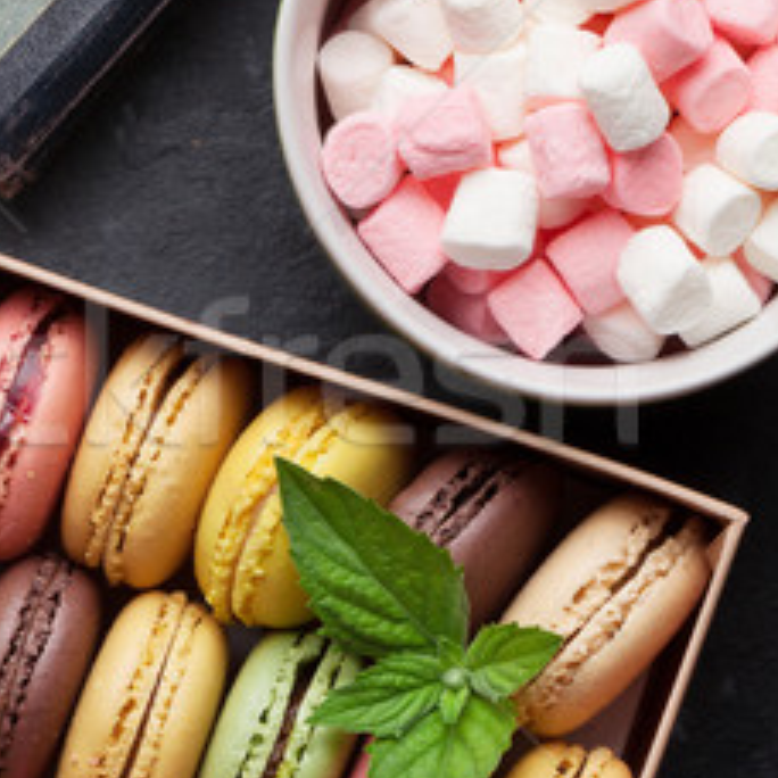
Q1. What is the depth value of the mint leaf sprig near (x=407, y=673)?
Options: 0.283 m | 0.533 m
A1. 0.533 m

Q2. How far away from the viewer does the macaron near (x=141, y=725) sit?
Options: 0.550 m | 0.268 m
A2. 0.550 m

